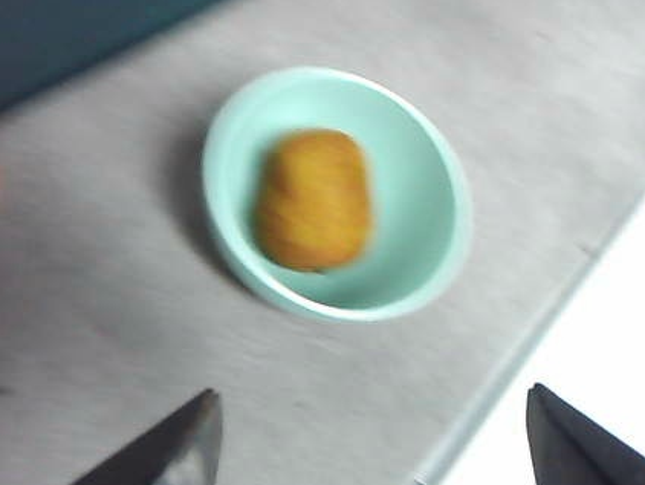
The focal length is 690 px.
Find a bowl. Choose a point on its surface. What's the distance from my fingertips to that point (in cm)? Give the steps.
Where the fingertips would meet: at (382, 406), depth ≈ 12.3 cm
Bowl: at (414, 254), depth ≈ 33.9 cm
Forward = object depth - fingertip depth = 33.9 - 12.3 = 21.6 cm
Right of the fingertips ≈ 1.8 cm
Down from the fingertips ≈ -2.2 cm
Distance = √(forward² + right² + down²) = √(21.6² + 1.8² + (-2.2)²) = 21.8 cm
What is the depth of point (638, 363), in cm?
41.2
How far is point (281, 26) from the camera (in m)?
0.392
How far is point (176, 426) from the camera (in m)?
0.105
